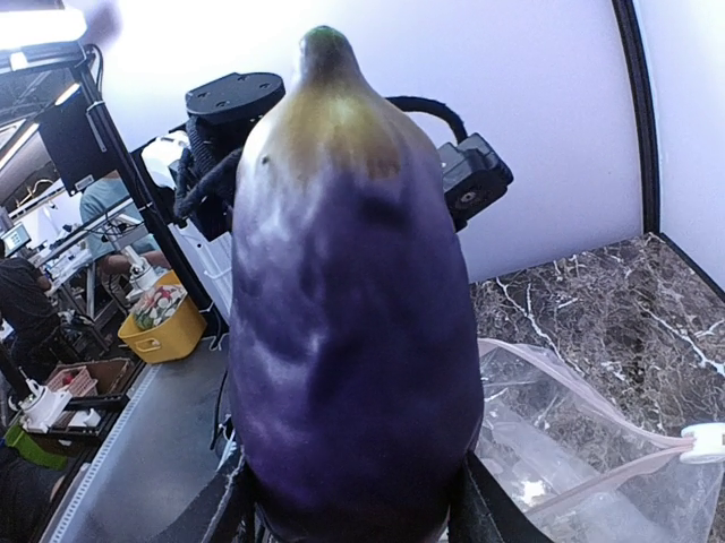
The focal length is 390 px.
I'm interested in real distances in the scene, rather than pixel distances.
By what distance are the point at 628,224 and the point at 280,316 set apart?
848 mm

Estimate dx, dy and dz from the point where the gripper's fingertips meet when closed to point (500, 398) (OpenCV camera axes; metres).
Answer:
(0.191, 0.112, 0.367)

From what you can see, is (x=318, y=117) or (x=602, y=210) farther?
(x=602, y=210)

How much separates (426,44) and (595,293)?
0.499 metres

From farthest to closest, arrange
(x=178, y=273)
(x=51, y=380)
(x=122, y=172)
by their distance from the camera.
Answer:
(x=51, y=380) → (x=178, y=273) → (x=122, y=172)

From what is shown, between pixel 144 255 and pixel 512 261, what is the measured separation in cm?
124.0

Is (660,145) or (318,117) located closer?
(318,117)

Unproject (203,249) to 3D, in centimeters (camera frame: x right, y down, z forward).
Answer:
(-20.7, -3.2, 51.3)

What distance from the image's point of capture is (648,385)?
0.381 metres

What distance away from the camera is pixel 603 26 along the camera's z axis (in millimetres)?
493

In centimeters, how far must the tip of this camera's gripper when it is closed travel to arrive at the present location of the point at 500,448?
37.7

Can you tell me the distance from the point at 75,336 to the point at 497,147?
3.479 m

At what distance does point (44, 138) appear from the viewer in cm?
68.8

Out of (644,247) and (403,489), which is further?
(644,247)

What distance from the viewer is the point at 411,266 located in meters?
0.069

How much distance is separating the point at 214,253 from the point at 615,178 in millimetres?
736

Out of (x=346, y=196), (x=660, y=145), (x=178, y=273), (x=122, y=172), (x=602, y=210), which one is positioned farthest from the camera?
(x=178, y=273)

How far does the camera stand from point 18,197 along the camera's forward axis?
3.013 m

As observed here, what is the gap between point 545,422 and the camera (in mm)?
415

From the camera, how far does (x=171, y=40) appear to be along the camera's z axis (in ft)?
1.898

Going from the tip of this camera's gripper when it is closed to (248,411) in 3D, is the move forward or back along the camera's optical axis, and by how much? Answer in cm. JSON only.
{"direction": "back", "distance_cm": 1.8}

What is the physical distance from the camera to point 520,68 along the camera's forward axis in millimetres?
559

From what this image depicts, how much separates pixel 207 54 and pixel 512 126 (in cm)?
56.0

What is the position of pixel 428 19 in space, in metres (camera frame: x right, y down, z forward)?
(0.126, -0.415, 0.537)

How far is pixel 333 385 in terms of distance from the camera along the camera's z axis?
67 millimetres

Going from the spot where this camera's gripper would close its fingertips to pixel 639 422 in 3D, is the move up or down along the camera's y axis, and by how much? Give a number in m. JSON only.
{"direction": "down", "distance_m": 0.126}

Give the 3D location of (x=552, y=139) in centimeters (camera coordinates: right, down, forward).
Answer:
(36.3, -24.1, 61.3)
